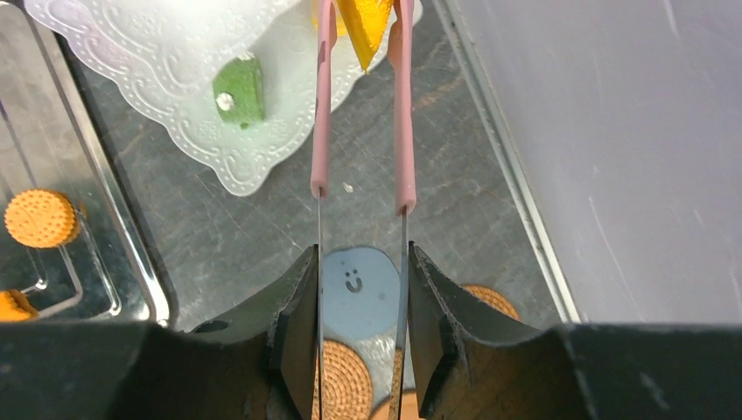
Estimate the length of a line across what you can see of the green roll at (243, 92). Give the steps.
Physical size ≈ 3.7 cm
Edges: (214, 94), (262, 91)
Size in pixels = √((262 − 214)² + (94 − 91)²) = 48 px
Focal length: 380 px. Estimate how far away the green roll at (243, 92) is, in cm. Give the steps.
Depth = focal length × physical size ÷ size in pixels = 380 × 3.7 ÷ 48 = 29.3 cm
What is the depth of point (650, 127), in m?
0.258
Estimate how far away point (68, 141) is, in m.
0.326
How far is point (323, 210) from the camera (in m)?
0.351
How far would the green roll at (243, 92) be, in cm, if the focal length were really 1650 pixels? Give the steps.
Depth = focal length × physical size ÷ size in pixels = 1650 × 3.7 ÷ 48 = 127.2 cm
